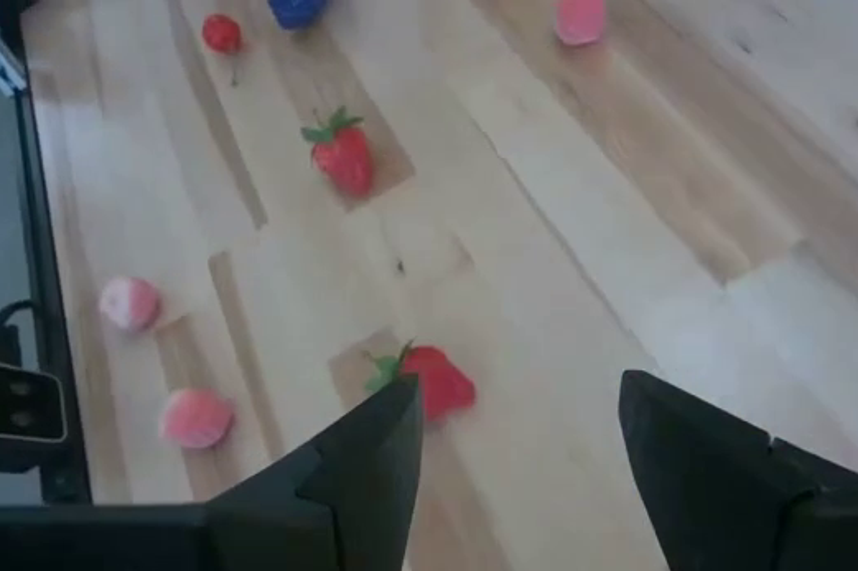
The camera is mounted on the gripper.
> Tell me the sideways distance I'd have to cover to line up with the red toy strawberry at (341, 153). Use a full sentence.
In the left-right direction, the red toy strawberry at (341, 153) is displaced from the claw by 3.3 inches to the left.
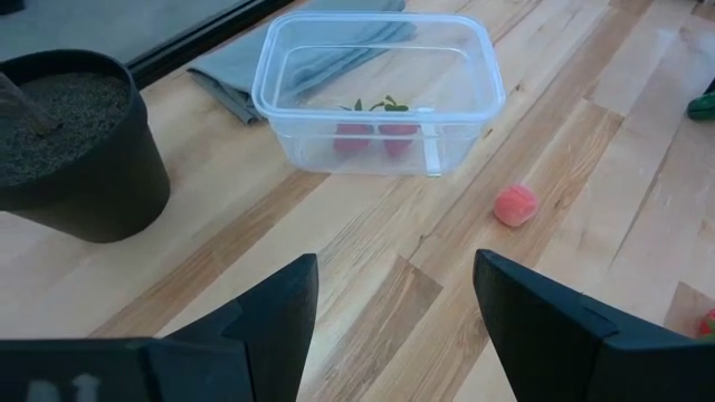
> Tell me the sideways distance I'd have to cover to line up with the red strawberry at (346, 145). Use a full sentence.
In the left-right direction, the red strawberry at (346, 145) is displaced from the claw by 0.8 inches to the left.
